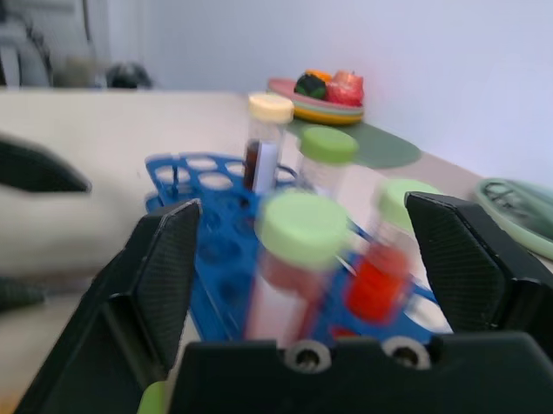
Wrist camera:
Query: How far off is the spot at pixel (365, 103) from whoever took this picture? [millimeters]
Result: 699
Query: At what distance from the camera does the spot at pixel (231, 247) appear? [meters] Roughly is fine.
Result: 0.22
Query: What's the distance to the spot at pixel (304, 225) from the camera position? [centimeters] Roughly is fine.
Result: 13
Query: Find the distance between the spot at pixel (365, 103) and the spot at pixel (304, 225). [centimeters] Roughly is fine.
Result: 64
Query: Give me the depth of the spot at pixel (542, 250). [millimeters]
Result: 372
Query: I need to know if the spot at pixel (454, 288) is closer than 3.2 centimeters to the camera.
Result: Nope
